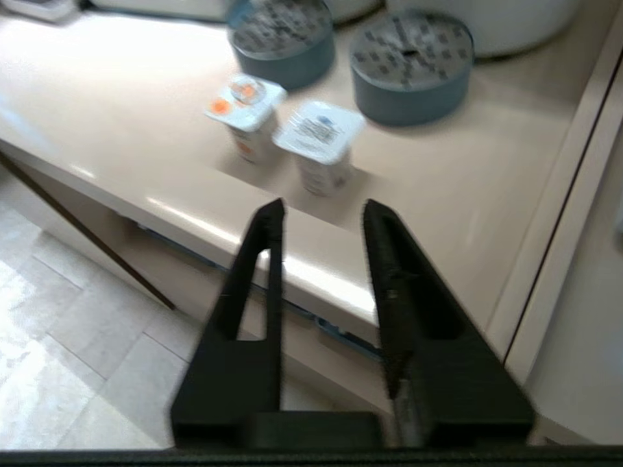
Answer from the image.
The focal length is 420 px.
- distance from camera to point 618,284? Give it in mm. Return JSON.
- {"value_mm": 310}
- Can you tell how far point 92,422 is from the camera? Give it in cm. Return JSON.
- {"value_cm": 124.0}
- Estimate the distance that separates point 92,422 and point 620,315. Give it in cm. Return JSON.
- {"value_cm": 138.5}
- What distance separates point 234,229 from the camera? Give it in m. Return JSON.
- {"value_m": 0.395}
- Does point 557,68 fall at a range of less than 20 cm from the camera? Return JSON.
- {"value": false}
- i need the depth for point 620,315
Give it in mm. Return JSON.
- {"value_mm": 299}
